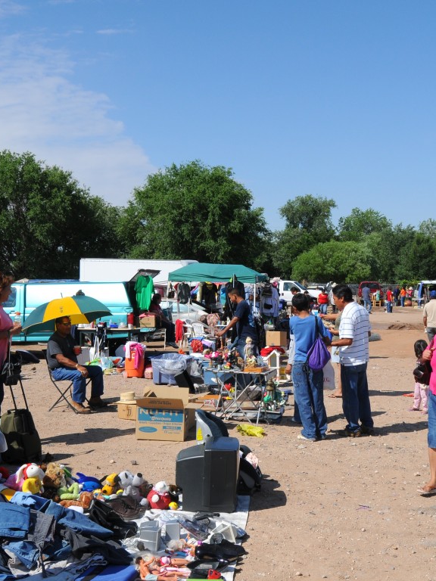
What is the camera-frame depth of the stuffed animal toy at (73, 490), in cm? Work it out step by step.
Edge pixels: (59, 491), (84, 491)
Actual size across the view ≈ 21.5 cm
Apparent size = 84 - 59 = 25 px
Focal length ≈ 670 px
Depth = focal length · actual size / apparent size = 670 · 21.5 / 25 = 576.2 cm
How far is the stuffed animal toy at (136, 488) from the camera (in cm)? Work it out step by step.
Edge pixels: (141, 472), (141, 505)
Actual size across the view ≈ 28.9 cm
Apparent size = 505 - 472 = 33 px
Depth = focal length · actual size / apparent size = 670 · 28.9 / 33 = 586.8 cm
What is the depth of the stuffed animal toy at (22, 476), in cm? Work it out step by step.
Edge pixels: (4, 483), (45, 473)
Actual size across the view ≈ 35.7 cm
Apparent size = √((45 - 4)² + (483 - 473)²) = 42 px
Depth = focal length · actual size / apparent size = 670 · 35.7 / 42 = 569.5 cm
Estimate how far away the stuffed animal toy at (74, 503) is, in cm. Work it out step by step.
Edge pixels: (60, 502), (91, 502)
Actual size across the view ≈ 26.4 cm
Apparent size = 91 - 60 = 31 px
Depth = focal length · actual size / apparent size = 670 · 26.4 / 31 = 570.6 cm
